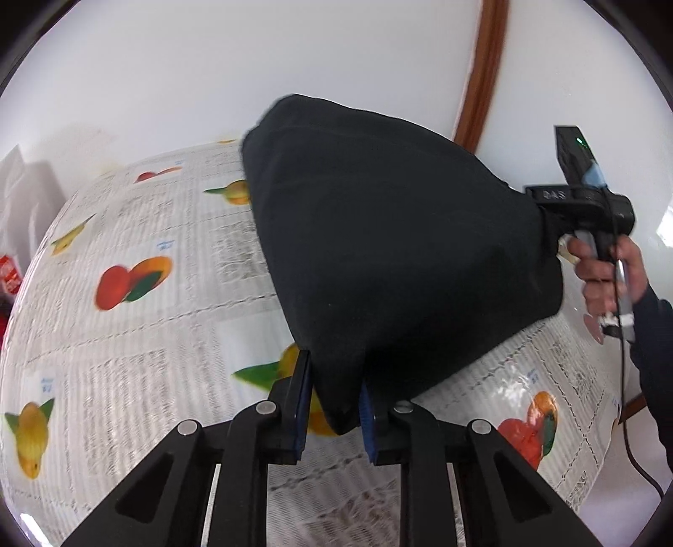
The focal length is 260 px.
**Estimate the distance from the camera to the point at <129, 366>. Measure in metres.**
0.115

**Distance of the point at <269, 230> from the lens (metres)?**
0.156

**Which sits further from the lens, the point at <151, 134> or the point at <372, 326>?**
point at <151, 134>

**Determine whether the point at <330, 507> or the point at <221, 91> is closer to the camera.**
point at <330, 507>

